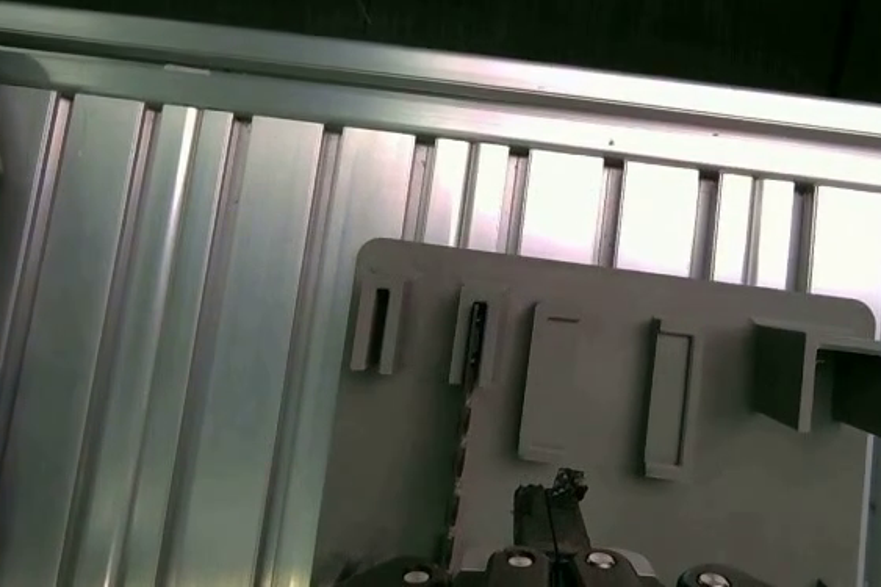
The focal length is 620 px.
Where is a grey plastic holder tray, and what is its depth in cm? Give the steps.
Location: (704, 403)
Endpoints: (338, 407), (864, 476)
Apparent span = sqrt((864 - 338)^2 + (476 - 407)^2) = 531 px
Real span: about 20.9 cm
Distance = focal length * real span / apparent span = 620 * 20.9 / 531 = 24.4 cm
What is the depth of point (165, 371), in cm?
25.1
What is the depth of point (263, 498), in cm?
24.9
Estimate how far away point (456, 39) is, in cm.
103.6
